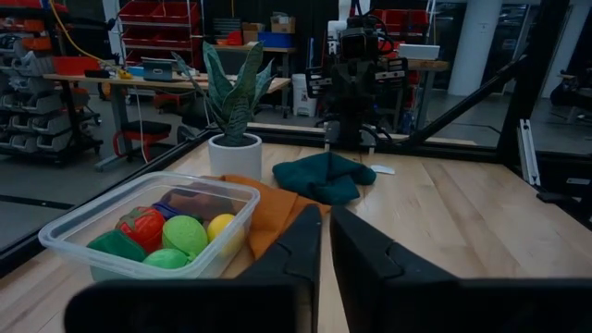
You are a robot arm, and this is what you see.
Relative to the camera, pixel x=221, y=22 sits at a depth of 4.87m.
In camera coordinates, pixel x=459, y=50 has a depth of 5.00m.
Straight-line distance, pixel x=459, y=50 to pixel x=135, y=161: 5.19m.
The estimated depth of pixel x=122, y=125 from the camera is 3.19m.
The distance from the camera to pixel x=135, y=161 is 3.30m.
